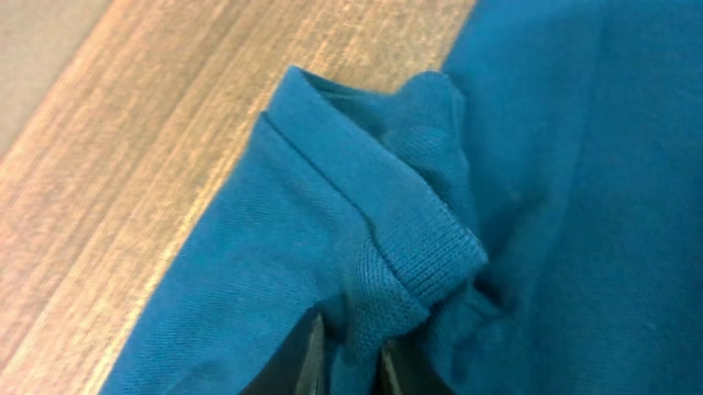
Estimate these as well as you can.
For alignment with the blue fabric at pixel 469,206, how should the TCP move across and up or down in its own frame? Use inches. Right by 1.3 inches, up by 1.0 inches
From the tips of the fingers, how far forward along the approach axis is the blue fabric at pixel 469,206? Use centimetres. Roughly 1.9 centimetres
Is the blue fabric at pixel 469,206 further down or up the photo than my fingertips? Up
